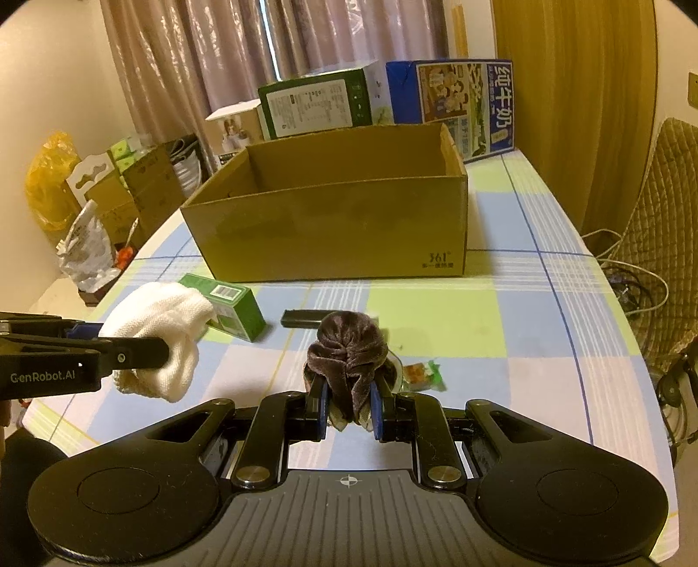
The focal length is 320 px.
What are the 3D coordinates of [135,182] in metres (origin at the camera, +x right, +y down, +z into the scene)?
(-0.868, -0.487, 1.068)

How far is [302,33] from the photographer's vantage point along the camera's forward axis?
1.13 metres

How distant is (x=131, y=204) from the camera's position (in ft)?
3.50

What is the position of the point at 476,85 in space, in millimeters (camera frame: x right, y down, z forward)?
(252, -424, 501)

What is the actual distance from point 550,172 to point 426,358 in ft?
2.38

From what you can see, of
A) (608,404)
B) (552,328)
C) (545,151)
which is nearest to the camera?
(608,404)

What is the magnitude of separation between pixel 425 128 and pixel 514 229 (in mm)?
199

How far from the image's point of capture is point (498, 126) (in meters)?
0.58

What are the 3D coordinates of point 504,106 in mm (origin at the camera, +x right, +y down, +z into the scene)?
(339, -423, 555)

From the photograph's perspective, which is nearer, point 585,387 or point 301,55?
point 585,387

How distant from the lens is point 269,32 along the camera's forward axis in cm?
111.1

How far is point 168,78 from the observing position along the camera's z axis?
1.31 metres

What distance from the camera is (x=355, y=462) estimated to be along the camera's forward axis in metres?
0.24

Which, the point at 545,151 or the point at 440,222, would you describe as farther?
the point at 545,151

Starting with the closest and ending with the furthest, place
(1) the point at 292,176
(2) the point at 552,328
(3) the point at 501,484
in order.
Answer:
(3) the point at 501,484
(2) the point at 552,328
(1) the point at 292,176

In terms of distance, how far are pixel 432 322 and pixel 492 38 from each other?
699mm

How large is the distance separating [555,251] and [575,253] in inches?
1.26

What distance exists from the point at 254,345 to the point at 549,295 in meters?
0.34

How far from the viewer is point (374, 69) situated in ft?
1.79

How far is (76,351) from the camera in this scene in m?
0.11

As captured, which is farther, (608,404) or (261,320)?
(261,320)

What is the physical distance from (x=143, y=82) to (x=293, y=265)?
1.97 meters

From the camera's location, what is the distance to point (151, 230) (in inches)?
46.52
